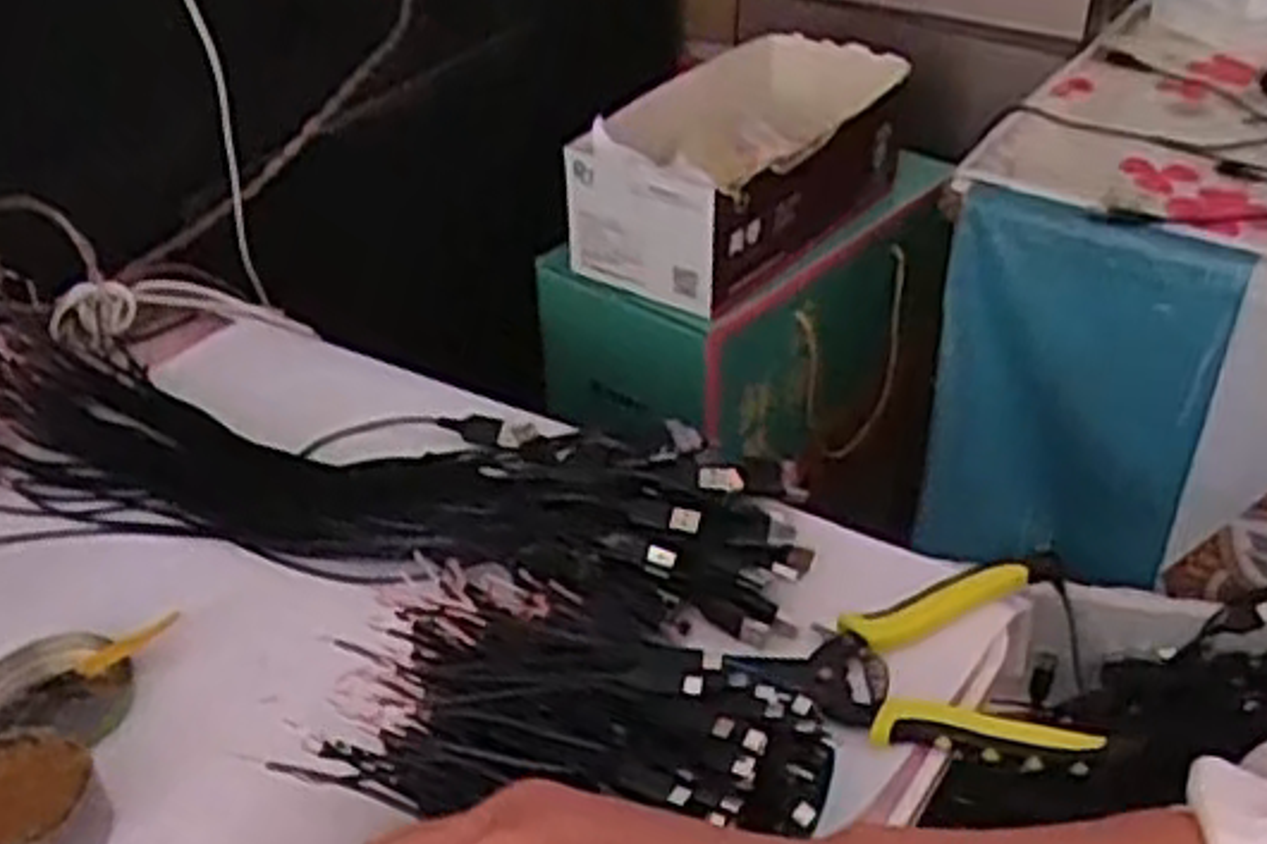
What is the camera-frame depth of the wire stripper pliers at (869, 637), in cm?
57.7
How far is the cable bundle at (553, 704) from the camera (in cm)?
48.8
